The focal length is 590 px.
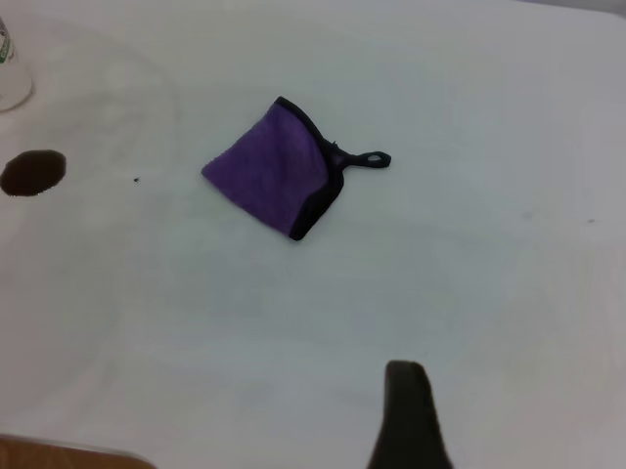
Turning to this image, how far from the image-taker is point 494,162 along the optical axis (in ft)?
1.95

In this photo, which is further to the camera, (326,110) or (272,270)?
(326,110)

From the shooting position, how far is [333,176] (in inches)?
22.39

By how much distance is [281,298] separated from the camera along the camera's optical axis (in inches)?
20.13

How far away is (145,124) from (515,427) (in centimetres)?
44.2

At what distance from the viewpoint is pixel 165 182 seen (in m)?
0.57

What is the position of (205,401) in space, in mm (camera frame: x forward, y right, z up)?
(465, -79, -126)

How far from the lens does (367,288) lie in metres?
0.52

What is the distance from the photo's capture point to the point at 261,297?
51.1 centimetres

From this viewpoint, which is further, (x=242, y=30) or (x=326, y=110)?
(x=242, y=30)

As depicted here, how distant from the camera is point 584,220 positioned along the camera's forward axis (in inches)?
22.13

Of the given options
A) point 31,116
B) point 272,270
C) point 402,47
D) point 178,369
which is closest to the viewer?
point 178,369

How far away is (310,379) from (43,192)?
30.6 centimetres

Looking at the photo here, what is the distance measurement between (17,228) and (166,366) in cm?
19.7

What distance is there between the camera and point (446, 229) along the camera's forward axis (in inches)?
21.77

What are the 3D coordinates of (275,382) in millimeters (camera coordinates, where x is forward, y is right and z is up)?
(474, -26, -114)

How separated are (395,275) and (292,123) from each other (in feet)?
0.61

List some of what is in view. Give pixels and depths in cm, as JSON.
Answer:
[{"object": "rag", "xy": [275, 171], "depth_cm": 57.2}]
